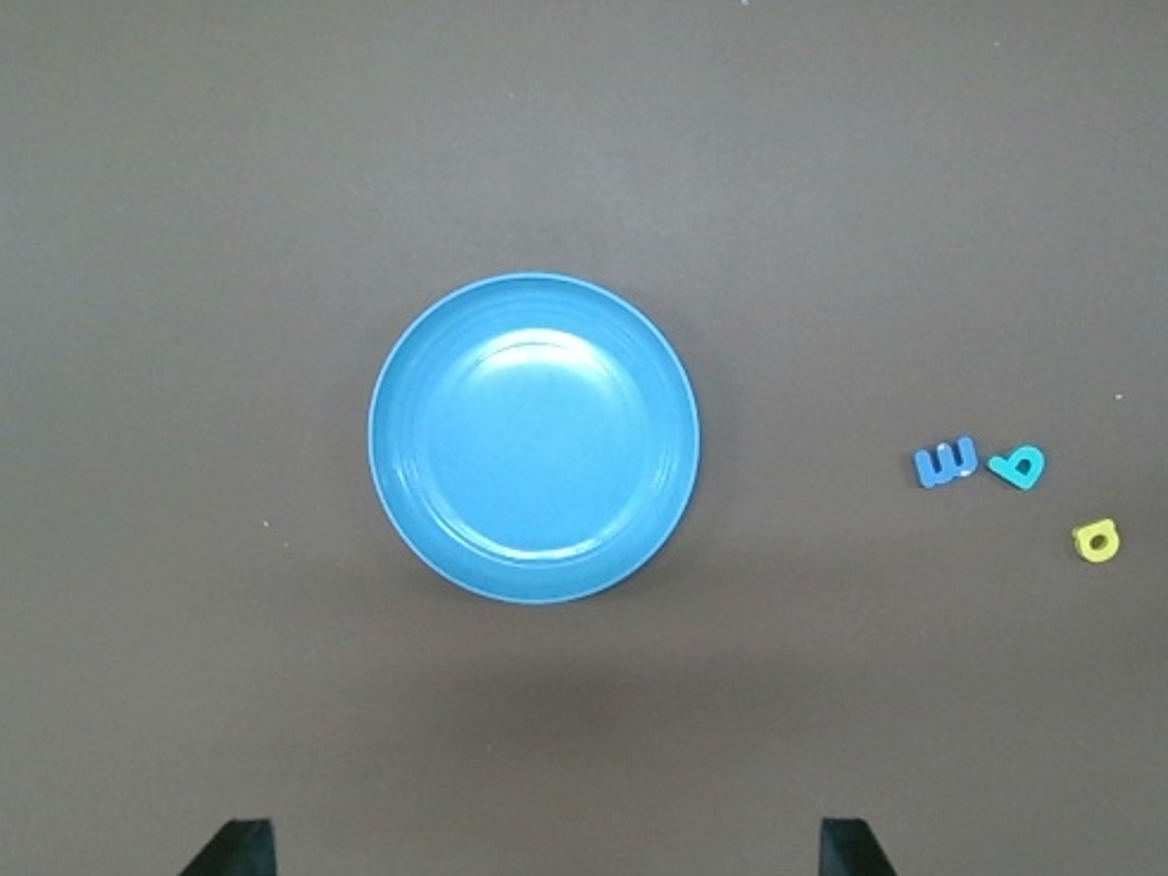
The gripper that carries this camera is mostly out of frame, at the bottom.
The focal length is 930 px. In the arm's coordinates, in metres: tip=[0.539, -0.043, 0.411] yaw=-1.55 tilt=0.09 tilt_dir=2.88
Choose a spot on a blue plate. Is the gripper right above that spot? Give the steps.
Blue plate: pixel (531, 410)
Where the gripper would land: (608, 479)
Offset right in the image ≈ -0.045 m
Offset up in the image ≈ 0.043 m
Image right, in the arm's axes = (cos(yaw), sin(yaw)) = (cos(-1.55), sin(-1.55)) = (0.021, -1.000)
Image up, in the arm's axes = (-sin(yaw), cos(yaw)) = (1.000, 0.021)
Move = offset right × image right + offset up × image up = -0.045 × (0.021, -1.000) + 0.043 × (1.000, 0.021) = (0.042, 0.046) m
New position = tip + move = (0.539, -0.043) + (0.042, 0.046) = (0.581, 0.003) m
Distance to move = √(0.042² + 0.046²) = 0.062 m
Lined up (within 0.02 m)? 0.062 ≥ 0.02, so no
